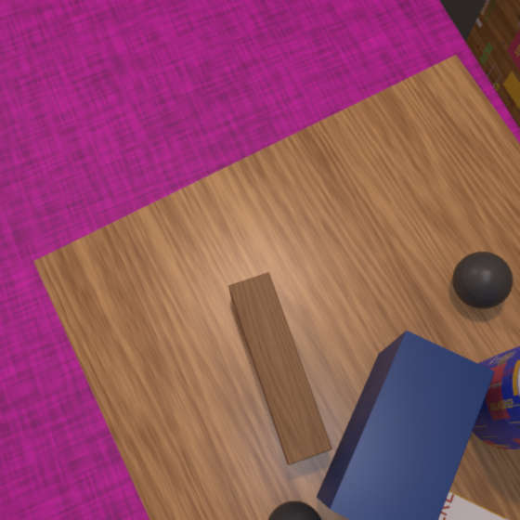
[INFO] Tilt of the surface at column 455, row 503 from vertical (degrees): 90 deg
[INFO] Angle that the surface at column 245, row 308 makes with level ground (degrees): 0 deg
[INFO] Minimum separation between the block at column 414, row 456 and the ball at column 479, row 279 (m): 0.06 m
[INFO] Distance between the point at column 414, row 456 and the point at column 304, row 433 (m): 0.09 m
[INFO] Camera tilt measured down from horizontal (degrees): 73 deg
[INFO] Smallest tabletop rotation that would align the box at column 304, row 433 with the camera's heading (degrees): 18 deg
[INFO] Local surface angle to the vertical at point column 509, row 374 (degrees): 0 deg
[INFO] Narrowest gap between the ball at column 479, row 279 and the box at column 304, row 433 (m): 0.13 m
